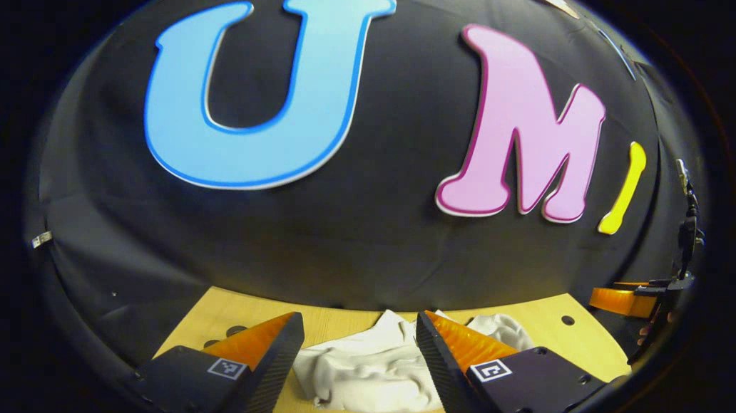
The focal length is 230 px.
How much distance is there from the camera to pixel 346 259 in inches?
12.96

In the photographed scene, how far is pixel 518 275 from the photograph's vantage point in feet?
1.28

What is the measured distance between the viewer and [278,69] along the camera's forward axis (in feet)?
0.63

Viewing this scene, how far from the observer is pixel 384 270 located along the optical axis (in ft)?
1.14

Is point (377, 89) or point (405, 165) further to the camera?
point (405, 165)

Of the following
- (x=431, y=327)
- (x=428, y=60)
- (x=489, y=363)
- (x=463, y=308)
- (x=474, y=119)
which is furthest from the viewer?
(x=463, y=308)

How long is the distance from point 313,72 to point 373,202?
0.619ft

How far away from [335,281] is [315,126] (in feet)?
0.90

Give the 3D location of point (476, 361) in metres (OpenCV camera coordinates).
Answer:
(0.048, 0.075, 0.069)

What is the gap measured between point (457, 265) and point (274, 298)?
363 millimetres

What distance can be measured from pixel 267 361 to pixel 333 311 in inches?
15.89

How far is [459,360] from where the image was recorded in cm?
7.2

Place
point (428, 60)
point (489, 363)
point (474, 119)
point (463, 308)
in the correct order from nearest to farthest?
point (489, 363) → point (428, 60) → point (474, 119) → point (463, 308)

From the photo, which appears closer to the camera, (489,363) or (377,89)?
(489,363)

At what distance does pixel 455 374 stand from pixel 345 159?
24.1 cm

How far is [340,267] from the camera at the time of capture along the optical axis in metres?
0.34

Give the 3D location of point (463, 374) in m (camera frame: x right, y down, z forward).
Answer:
(0.039, 0.075, 0.061)

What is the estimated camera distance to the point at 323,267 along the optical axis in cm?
33.8

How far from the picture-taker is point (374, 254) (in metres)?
0.33

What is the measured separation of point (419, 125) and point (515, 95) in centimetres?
14.8

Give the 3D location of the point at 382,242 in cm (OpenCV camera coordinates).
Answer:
(2.0, 5.7, 31.3)

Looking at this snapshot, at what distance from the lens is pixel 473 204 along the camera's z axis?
0.29 metres
